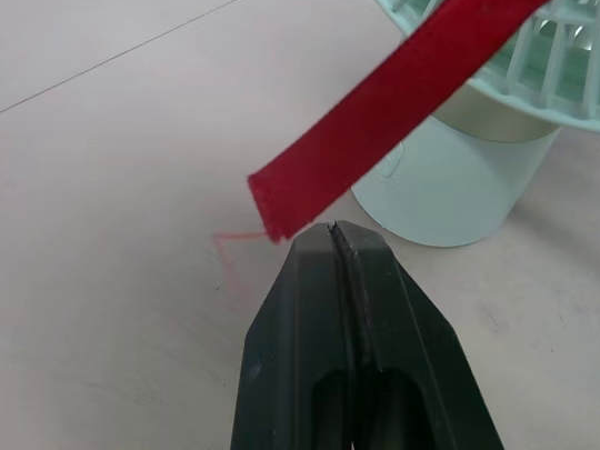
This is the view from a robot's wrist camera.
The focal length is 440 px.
- Let me know the depth of the surface at <75, 378>. Answer in m.
- 0.146m
- How much extra depth does the surface at <578, 343> have over the surface at <340, 273> in m?
- 0.085m
- Say which is more distant from the camera: the surface at <92, 313> or the surface at <507, 71>.
- the surface at <92, 313>
- The surface at <572, 332> is how far from the camera in m?
- 0.161m
- what is distance between the surface at <91, 60> and the surface at <92, 313>
Answer in m.
- 0.165m
- Estimate the distance from the camera to the surface at <91, 60>. Answer in m.
- 0.252m
- Quick check: how far is the surface at <578, 343> from the surface at <340, 273> in m?
- 0.134m
